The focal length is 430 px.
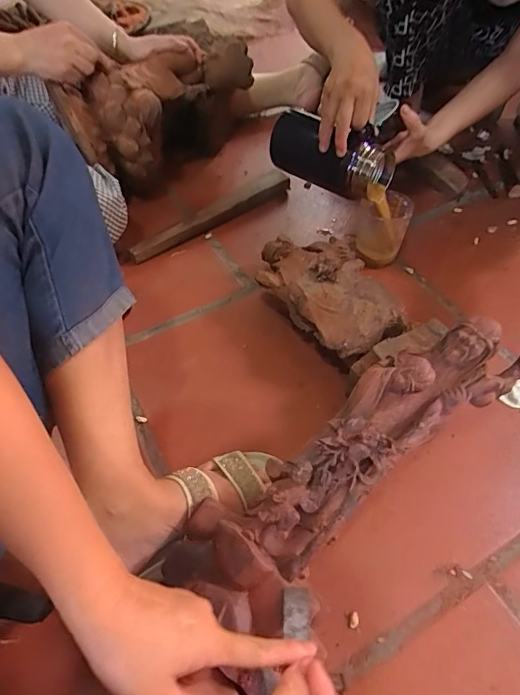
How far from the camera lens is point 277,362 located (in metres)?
0.653

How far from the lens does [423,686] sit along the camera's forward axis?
1.294 ft

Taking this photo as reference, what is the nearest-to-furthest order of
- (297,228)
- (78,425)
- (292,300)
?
(78,425) < (292,300) < (297,228)

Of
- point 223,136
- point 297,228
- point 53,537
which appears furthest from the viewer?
point 223,136

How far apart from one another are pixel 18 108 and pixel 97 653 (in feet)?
1.314

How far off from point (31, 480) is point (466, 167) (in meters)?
0.995

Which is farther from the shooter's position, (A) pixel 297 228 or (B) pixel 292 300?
(A) pixel 297 228

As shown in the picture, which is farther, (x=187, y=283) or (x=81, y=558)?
(x=187, y=283)

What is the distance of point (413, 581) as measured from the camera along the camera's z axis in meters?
0.453

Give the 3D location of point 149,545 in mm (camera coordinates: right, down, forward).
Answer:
(-107, 192, 409)

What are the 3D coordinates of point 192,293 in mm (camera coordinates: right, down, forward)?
(-115, -91, 745)

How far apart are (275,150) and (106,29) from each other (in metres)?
0.372

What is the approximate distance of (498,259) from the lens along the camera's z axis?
76.0 centimetres

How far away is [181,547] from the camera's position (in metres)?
0.398

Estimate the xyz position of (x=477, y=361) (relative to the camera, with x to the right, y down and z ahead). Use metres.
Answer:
(0.224, 0.015, 0.438)

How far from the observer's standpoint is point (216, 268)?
78.1cm

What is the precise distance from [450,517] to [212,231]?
628 mm

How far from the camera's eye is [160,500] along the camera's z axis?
41.8 cm

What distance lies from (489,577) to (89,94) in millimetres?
908

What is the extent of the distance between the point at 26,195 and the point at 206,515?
0.314m

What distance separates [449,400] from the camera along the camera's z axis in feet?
1.359

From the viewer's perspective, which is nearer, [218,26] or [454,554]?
[454,554]

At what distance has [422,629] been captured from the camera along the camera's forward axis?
0.424m
